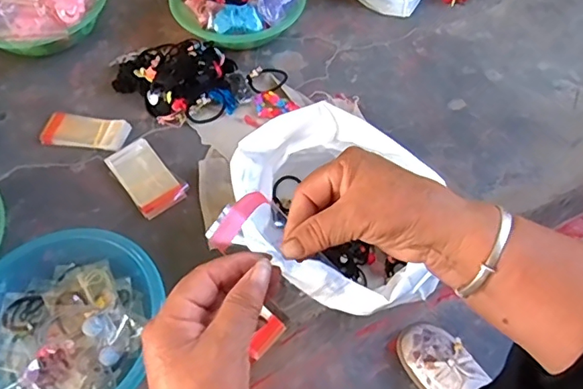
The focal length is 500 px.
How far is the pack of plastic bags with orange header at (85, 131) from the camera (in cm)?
79.1
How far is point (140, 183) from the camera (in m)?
0.73
